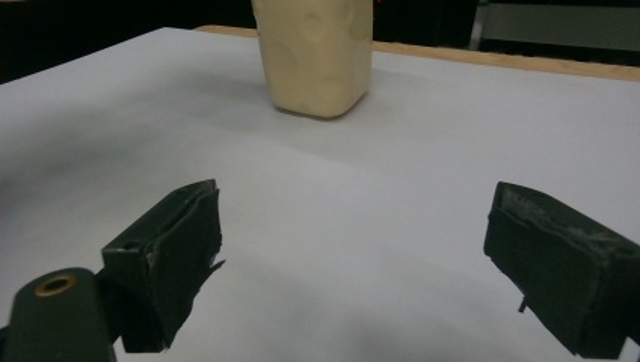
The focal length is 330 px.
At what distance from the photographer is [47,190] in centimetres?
25.2

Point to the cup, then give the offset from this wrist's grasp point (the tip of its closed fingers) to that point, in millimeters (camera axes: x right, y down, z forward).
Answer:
(316, 58), offset (-11, -102, 143)

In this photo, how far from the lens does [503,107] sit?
0.291 m

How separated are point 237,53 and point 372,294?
1.330ft

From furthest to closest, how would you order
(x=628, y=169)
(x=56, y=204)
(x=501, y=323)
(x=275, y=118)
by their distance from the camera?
1. (x=275, y=118)
2. (x=56, y=204)
3. (x=628, y=169)
4. (x=501, y=323)

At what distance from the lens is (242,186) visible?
0.237 meters

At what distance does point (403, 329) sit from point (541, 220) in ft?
0.317

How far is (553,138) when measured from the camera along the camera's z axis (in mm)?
251

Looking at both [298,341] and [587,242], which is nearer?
[587,242]

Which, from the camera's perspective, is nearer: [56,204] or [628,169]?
[628,169]

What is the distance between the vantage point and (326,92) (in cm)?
27.4

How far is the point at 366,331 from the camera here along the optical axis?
151mm

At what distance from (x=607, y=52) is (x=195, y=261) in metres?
1.828

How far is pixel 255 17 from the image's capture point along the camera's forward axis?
10.29 inches

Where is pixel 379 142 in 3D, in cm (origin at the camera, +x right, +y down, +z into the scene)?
(4.9, -3.1, 26.6)

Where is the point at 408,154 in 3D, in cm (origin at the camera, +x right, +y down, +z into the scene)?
(6.8, -2.0, 25.0)

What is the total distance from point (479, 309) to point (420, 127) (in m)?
0.164

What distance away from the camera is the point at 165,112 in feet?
1.112
